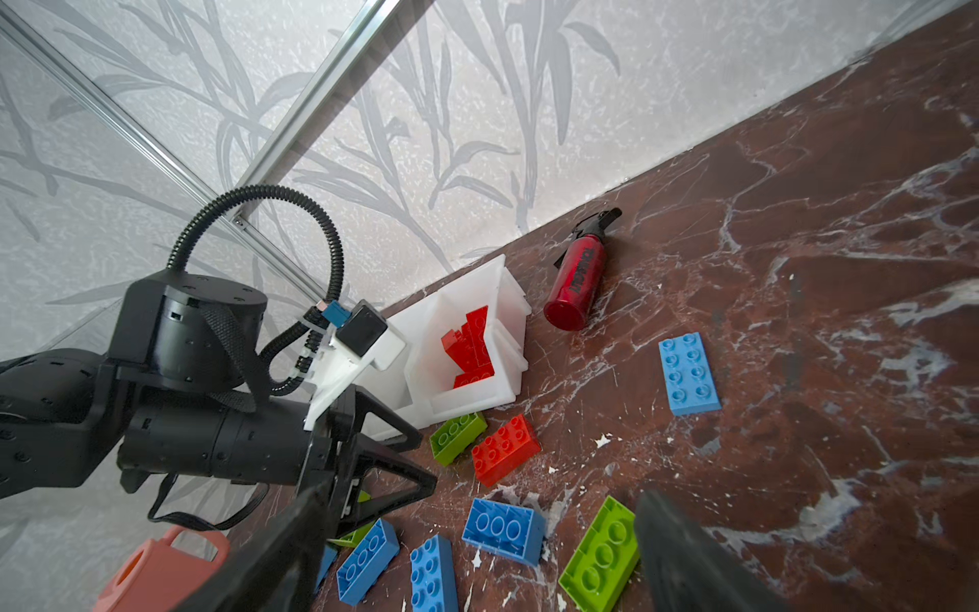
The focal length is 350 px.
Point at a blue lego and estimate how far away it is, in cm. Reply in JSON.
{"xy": [691, 391], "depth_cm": 26.0}
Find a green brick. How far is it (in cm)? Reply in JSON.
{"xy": [596, 575], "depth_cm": 22.1}
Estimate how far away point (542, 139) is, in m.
0.569
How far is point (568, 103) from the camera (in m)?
0.527
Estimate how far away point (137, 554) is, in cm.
48.5
